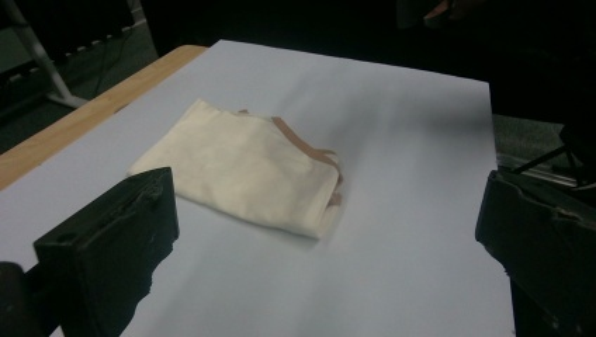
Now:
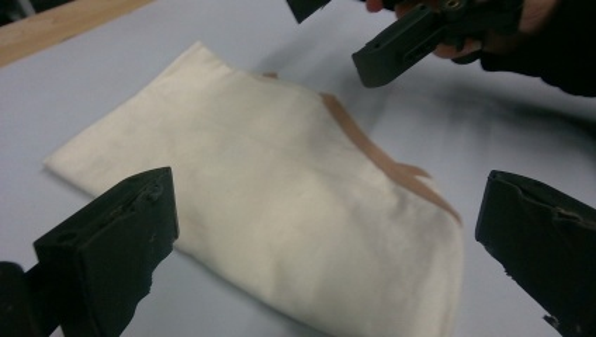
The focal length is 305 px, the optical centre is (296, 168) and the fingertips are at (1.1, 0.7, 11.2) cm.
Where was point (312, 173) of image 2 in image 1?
[267, 160]
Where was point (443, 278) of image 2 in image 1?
[323, 193]
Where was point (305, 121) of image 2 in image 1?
[263, 134]
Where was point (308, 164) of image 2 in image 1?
[265, 156]
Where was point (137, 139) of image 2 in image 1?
[171, 155]
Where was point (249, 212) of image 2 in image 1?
[233, 181]
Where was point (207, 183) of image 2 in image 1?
[210, 171]
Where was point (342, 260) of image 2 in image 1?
[279, 195]
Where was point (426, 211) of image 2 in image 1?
[323, 168]
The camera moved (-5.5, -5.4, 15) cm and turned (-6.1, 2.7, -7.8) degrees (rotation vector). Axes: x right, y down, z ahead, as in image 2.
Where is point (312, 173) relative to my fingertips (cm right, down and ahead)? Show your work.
Same point in image 1: (267, 160)
Lens distortion: small
With the camera's turn undone = (267, 160) rotated by (6.1, -2.7, 7.8) degrees = (256, 122)
Shift in x = 256 - 312 = -56 px
Pixels from centre = 256 - 296 = -40 px
Depth = (focal length · move right - pixels from centre · move ahead) / shift = (305 · (-5.5) - (-40) · 15) / (-56) = (-1677.5 - (-600)) / (-56) = -1077.5 / (-56) = 19.2 cm
Right of the camera = (x - centre x) · depth / focal length = (312 - 296) · 19.2 / 305 = 1.0 cm
Down from the camera = (y - centre y) · depth / focal length = (173 - 168) · 19.2 / 305 = 0.3 cm
From the fingertips = (right, down, depth) - fingertips = (1.0, 0.3, 19.2) - (1.1, 0.7, 11.2) = (-0.1, -0.4, 8.0) cm
Between the fingers? no
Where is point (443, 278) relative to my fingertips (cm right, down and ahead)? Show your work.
Same point in image 1: (323, 193)
Lens distortion: small
With the camera's turn undone = (323, 193) rotated by (6.1, -2.7, 7.8) degrees = (307, 163)
Shift in x = 307 - 443 = -136 px
Pixels from centre = 307 - 296 = 11 px
Depth = (focal length · move right - pixels from centre · move ahead) / shift = (305 · (-5.5) - 11 · 15) / (-136) = (-1677.5 - 165) / (-136) = -1842.5 / (-136) = 13.5 cm
Right of the camera ≈ 6.6 cm
Down from the camera ≈ 5.0 cm
From the fingertips = (right, down, depth) - fingertips = (6.6, 5.0, 13.5) - (1.1, 0.7, 11.2) = (5.5, 4.3, 2.3) cm
Between the fingers? no
